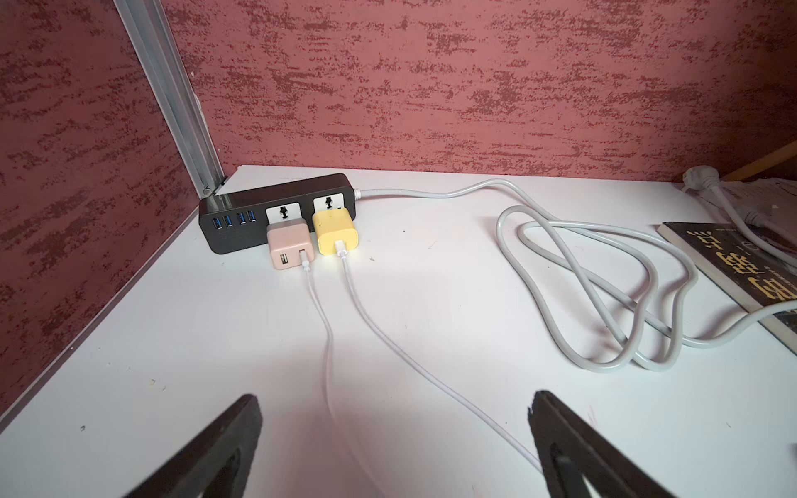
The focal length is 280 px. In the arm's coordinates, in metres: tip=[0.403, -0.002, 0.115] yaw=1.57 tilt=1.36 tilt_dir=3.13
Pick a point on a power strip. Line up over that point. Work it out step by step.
Power strip: pixel (236, 215)
Spot straight below the gripper: (387, 492)
Error right in the picture ~ -0.155 m
Error up in the picture ~ 0.196 m
Picture right, in the arm's axes = (cos(yaw), sin(yaw)) = (cos(1.57), sin(1.57)) = (0.001, 1.000)
Picture up, in the arm's axes = (-sin(yaw), cos(yaw)) = (-1.000, 0.001)
Move = error right * picture right + error up * picture up = -0.155 * (0.001, 1.000) + 0.196 * (-1.000, 0.001) = (-0.196, -0.155) m
New position = tip + move = (0.403, -0.002) + (-0.196, -0.155) = (0.207, -0.157) m
Distance to move = sqrt((-0.196)**2 + (-0.155)**2) = 0.250 m
Lined up before moving (within 0.02 m)? 0.250 >= 0.02, so no
